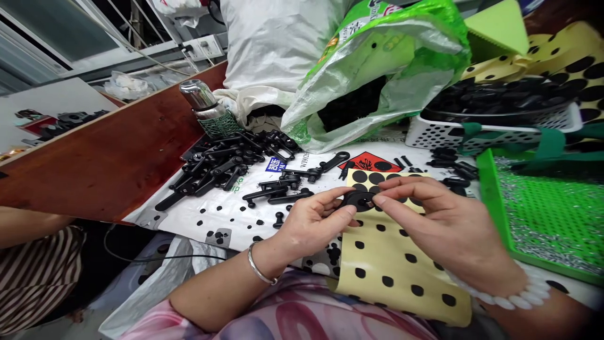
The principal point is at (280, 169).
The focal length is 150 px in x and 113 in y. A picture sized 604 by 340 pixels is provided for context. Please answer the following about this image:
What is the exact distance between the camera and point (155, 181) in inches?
14.61

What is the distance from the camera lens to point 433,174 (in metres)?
0.293

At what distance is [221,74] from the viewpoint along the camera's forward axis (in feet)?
1.741

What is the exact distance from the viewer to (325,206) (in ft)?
0.646

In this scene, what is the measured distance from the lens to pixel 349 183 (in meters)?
0.308

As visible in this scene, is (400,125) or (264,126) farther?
(264,126)

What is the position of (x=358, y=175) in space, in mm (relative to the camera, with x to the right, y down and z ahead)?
(170, 18, 320)

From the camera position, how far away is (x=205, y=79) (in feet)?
1.594

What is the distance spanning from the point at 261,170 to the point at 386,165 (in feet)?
0.978

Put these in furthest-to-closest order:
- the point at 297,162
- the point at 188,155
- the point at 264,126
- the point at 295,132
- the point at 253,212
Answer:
the point at 264,126, the point at 188,155, the point at 297,162, the point at 295,132, the point at 253,212

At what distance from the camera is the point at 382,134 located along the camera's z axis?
0.406 metres

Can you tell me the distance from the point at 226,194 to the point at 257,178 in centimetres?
9.0

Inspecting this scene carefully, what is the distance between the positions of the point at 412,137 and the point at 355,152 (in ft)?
0.408

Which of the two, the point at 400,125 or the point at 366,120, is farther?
the point at 400,125

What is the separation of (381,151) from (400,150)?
40 millimetres

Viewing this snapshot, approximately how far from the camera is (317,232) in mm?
153

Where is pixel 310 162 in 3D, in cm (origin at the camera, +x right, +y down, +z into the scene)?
(7.6, -2.1, 37.7)

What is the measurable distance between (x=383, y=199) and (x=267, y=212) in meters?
0.211

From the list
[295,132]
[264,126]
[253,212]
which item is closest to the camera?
[253,212]

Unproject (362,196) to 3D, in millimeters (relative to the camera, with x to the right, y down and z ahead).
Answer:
(101, 45, 183)

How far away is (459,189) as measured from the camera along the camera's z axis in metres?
0.259

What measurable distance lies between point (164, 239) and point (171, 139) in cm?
59.9
